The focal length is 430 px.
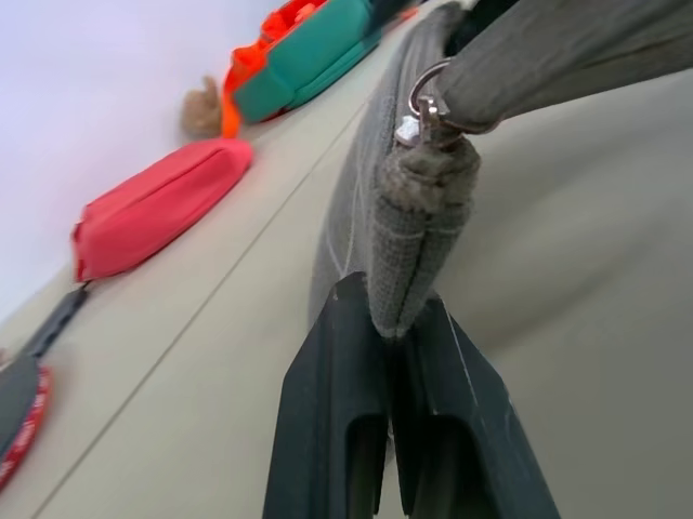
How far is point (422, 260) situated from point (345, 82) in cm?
52.0

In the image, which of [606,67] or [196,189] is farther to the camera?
[196,189]

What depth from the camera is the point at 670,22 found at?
6.4 centimetres

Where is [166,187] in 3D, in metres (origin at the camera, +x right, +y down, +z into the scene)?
(-0.179, -0.074, 0.430)

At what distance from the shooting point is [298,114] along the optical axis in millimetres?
533

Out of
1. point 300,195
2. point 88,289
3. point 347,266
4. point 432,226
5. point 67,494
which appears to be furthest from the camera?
point 88,289

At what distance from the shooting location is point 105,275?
17.27 inches

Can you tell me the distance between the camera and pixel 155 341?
28.3cm

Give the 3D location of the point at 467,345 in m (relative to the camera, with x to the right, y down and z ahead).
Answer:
(0.019, 0.013, 0.065)

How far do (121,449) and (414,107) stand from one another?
23.1 centimetres

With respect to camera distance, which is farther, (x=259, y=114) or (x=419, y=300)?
(x=259, y=114)

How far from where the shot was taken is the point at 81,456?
229mm

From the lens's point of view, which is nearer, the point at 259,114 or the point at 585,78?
the point at 585,78

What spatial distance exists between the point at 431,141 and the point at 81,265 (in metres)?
0.471

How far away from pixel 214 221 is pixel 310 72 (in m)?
0.253

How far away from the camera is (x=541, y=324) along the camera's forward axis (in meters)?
0.145

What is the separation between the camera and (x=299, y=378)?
6.2 centimetres

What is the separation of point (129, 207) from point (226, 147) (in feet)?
0.375

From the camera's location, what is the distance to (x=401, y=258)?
0.198 feet

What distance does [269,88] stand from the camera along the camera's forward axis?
21.17 inches

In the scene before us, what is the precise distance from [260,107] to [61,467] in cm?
46.3

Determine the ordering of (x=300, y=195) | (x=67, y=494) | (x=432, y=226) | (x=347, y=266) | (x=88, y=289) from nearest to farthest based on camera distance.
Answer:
(x=432, y=226), (x=347, y=266), (x=67, y=494), (x=300, y=195), (x=88, y=289)

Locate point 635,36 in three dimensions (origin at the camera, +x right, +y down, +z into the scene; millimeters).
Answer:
(42, -33, 61)
